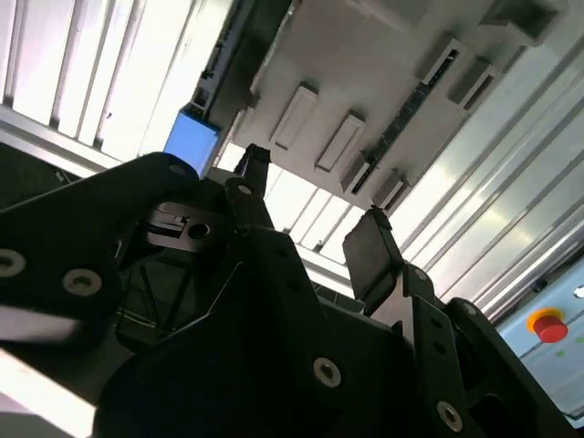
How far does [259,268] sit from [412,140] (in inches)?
11.00

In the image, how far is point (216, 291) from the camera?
0.097 m

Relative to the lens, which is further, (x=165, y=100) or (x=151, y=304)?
(x=151, y=304)

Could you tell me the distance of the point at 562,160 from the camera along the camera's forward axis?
1.103 ft

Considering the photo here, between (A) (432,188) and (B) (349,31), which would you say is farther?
(A) (432,188)

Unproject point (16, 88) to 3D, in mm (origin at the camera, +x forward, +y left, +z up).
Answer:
(311, 238, 112)

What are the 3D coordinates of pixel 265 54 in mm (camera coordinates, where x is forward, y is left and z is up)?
(152, 10, 69)

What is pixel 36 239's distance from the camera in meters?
0.063

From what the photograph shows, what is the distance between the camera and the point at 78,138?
1.096ft

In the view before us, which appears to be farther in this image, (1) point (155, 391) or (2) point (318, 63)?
(2) point (318, 63)

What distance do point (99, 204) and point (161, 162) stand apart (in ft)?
0.092

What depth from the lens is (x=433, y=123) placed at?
1.033 ft

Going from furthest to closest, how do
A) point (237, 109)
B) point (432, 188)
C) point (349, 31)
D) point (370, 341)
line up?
point (432, 188) > point (349, 31) > point (237, 109) > point (370, 341)

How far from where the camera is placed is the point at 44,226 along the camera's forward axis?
0.219ft

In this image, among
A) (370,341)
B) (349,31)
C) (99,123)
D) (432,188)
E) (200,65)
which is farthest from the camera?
(432,188)

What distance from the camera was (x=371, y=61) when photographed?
28.9 centimetres

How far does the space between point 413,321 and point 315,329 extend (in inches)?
1.32

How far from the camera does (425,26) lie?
275mm

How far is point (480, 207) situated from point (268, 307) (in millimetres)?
351

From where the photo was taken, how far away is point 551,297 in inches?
14.94

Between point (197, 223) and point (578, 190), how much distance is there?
39.9cm

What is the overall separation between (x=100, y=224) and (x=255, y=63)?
0.107 metres

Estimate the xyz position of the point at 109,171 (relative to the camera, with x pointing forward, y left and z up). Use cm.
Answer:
(8.9, 4.5, 1.1)
